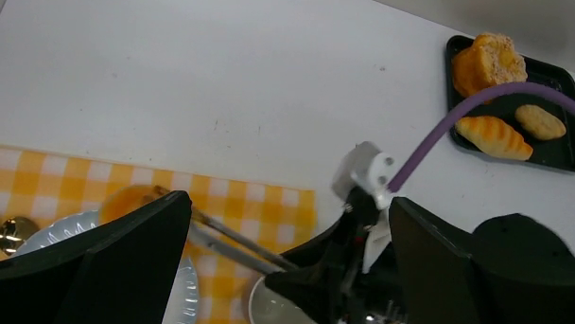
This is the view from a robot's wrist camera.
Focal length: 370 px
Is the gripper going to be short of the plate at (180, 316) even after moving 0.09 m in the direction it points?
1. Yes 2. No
2.
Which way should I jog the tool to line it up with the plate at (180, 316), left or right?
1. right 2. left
2.
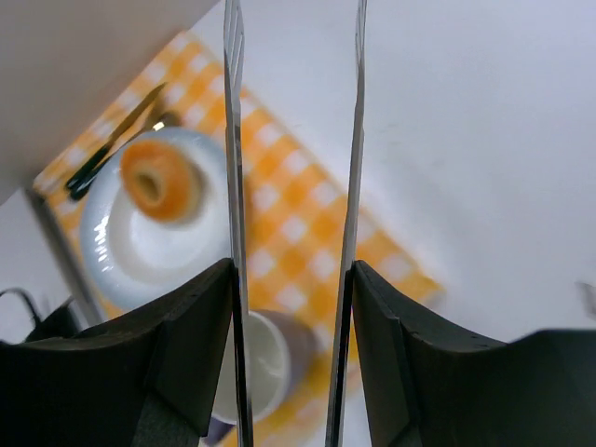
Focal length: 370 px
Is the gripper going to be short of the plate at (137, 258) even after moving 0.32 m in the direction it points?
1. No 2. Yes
1.
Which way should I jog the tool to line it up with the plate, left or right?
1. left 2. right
1.
